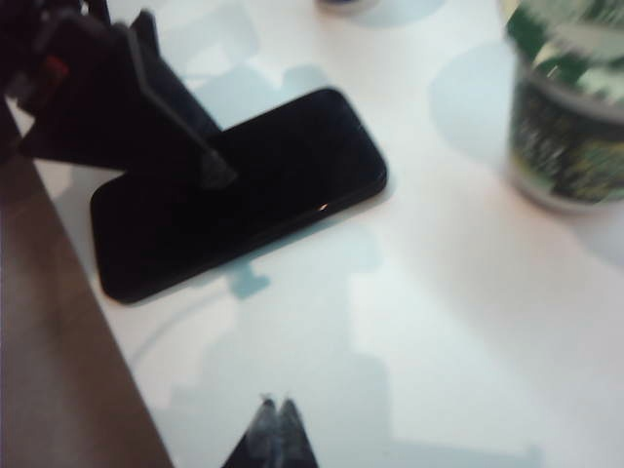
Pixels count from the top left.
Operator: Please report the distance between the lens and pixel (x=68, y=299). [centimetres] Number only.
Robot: 112.2
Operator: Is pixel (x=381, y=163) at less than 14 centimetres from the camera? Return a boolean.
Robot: False
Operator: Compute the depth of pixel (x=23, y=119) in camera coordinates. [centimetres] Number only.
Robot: 32.2
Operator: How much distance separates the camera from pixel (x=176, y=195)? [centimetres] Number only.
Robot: 24.7
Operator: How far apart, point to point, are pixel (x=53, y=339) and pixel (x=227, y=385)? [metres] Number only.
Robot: 1.076
